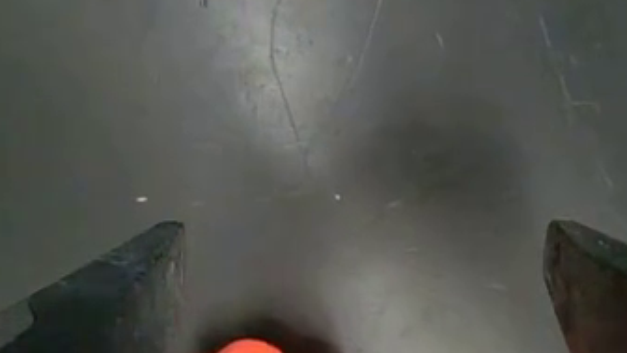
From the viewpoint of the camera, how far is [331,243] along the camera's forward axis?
0.240 meters

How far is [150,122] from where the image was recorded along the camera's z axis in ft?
0.815

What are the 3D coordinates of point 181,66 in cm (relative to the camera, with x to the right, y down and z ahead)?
(-5.3, -4.5, 24.5)

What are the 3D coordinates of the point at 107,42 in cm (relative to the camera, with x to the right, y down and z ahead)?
(-8.5, -5.5, 24.9)

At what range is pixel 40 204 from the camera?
0.258 m

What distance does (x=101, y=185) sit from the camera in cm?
25.3

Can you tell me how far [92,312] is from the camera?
0.073 meters

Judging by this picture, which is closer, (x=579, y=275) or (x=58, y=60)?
(x=579, y=275)

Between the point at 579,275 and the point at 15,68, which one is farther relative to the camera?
the point at 15,68

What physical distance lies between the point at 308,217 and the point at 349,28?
0.075 m

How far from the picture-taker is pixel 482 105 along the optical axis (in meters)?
0.229

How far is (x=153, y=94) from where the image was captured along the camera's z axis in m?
0.247

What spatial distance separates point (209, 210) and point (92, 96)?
68mm

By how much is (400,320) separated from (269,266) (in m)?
0.055

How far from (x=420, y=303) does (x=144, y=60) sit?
147 mm

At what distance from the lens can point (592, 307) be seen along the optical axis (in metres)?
0.092

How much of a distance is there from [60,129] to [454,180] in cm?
16.2

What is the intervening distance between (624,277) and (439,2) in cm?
16.6

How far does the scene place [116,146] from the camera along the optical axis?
0.824ft

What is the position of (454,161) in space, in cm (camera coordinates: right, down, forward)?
(5.4, -0.6, 23.1)
